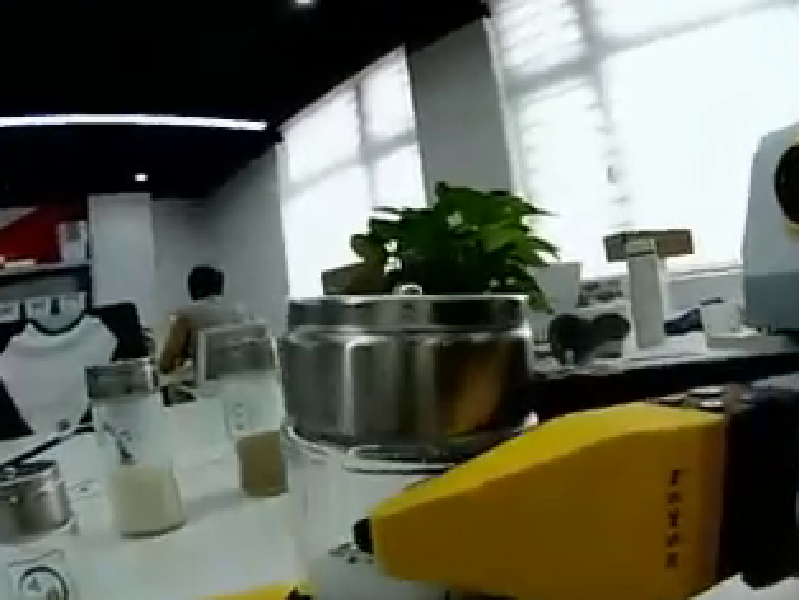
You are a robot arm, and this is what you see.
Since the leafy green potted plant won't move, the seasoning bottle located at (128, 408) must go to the right in the image to meet it.
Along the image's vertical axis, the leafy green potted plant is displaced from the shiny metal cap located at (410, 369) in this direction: up.
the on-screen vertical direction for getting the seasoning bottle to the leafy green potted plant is up
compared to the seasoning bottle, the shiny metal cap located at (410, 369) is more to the right in this shot.
